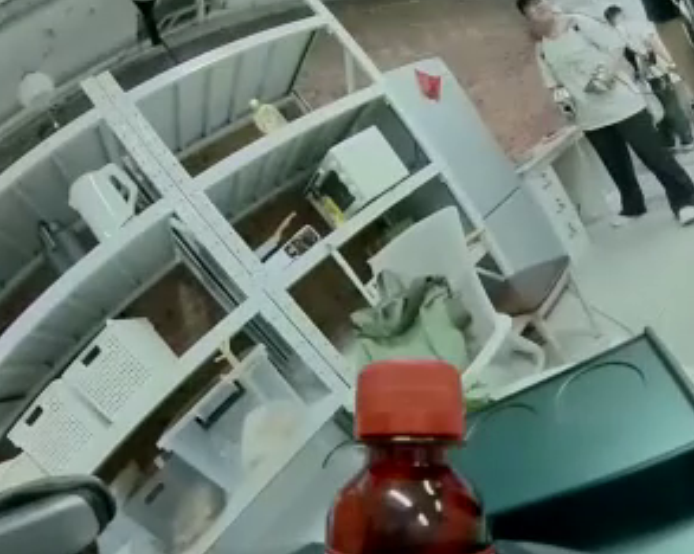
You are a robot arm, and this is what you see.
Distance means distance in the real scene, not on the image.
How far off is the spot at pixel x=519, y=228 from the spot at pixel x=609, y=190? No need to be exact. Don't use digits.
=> One hundred twenty-nine centimetres.
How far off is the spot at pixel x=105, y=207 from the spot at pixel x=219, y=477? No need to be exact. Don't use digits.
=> Ninety-two centimetres.
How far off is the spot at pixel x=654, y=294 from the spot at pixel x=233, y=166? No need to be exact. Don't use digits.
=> One hundred eighty-one centimetres.
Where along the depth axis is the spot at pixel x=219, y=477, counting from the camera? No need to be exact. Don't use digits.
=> Ninety-seven centimetres.
